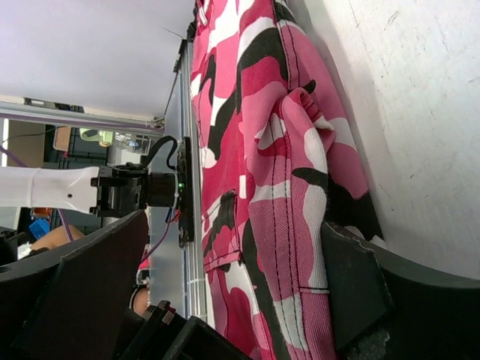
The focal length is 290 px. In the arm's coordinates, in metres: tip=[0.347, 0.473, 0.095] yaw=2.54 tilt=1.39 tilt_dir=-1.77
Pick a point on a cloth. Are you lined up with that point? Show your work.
Cloth: at (282, 172)
Going straight down, the gripper lands at: (253, 218)
Offset right in the image ≈ 0.015 m
Offset up in the image ≈ 0.022 m
Image right, in the arm's axes = (cos(yaw), sin(yaw)) = (cos(2.54), sin(2.54)) = (-0.824, 0.566)
Image up, in the arm's axes = (-sin(yaw), cos(yaw)) = (-0.566, -0.824)
Move = offset right × image right + offset up × image up = 0.015 × (-0.824, 0.566) + 0.022 × (-0.566, -0.824) = (-0.025, -0.010) m
Goal = tip + move = (0.347, 0.473) + (-0.025, -0.010) = (0.322, 0.463) m
Length of the move = √((-0.025)² + (-0.010)²) = 0.027 m
Lined up (within 0.02 m)? 0.027 ≥ 0.02, so no
